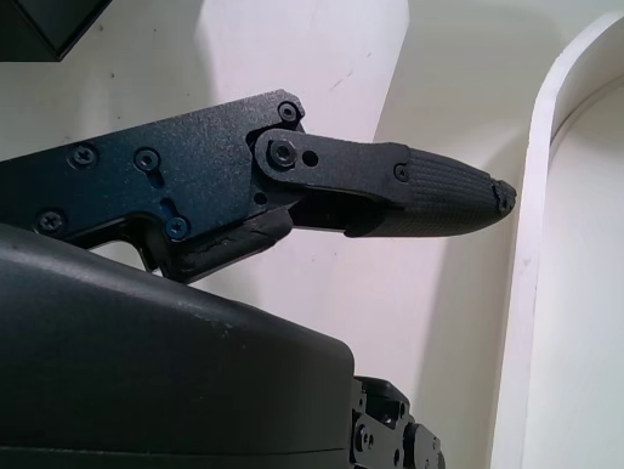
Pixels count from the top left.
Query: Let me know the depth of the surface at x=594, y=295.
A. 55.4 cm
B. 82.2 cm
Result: B
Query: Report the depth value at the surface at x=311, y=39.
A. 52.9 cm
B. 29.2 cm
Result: A
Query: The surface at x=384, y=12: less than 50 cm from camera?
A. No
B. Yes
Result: A
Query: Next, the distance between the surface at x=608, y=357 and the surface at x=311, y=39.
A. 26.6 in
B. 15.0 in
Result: A
